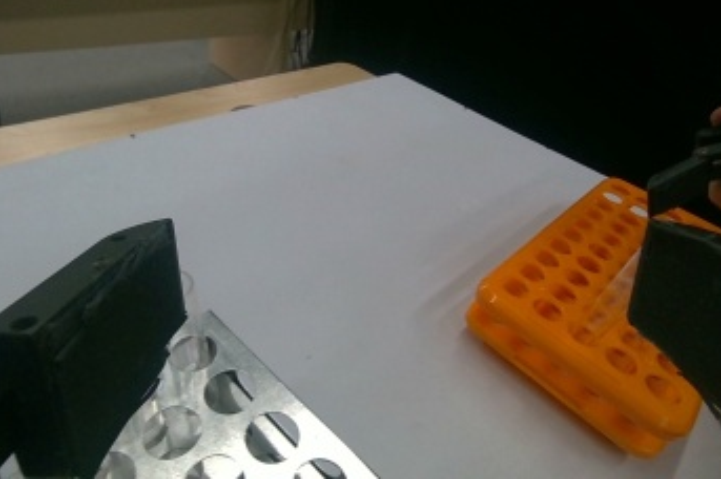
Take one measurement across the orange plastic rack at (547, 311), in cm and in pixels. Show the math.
Physical size ≈ 13.8 cm
Opposite edges: (537, 236), (693, 424)
Size in pixels = √((693 - 537)² + (424 - 236)²) = 244 px
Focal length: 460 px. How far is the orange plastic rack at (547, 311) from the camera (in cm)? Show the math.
Distance from the camera = focal length · physical size / size in pixels = 460 · 13.8 / 244 = 26.0 cm
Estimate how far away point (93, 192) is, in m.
0.350
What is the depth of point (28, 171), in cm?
35.8
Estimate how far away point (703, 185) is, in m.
0.261
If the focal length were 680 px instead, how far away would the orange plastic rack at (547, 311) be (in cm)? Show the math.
Distance from the camera = focal length · physical size / size in pixels = 680 · 13.8 / 244 = 38.5 cm
